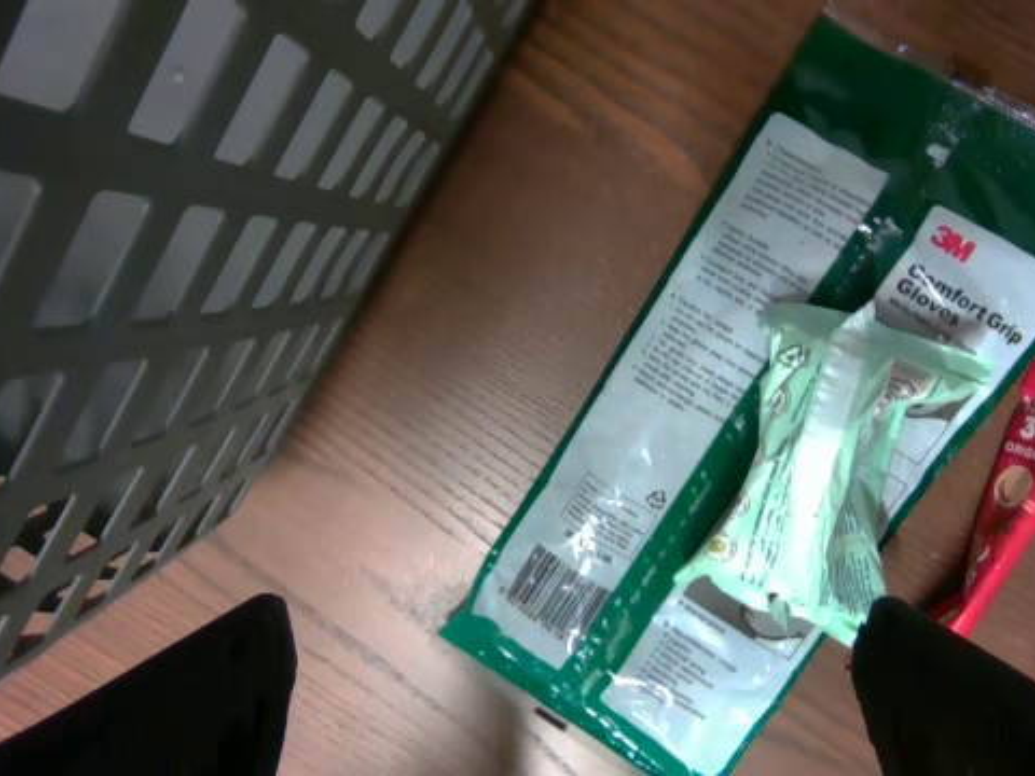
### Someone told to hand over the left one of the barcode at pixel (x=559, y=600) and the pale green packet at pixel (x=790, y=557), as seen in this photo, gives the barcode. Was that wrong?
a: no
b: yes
a

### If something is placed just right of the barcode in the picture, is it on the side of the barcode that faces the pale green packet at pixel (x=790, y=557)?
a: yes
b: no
a

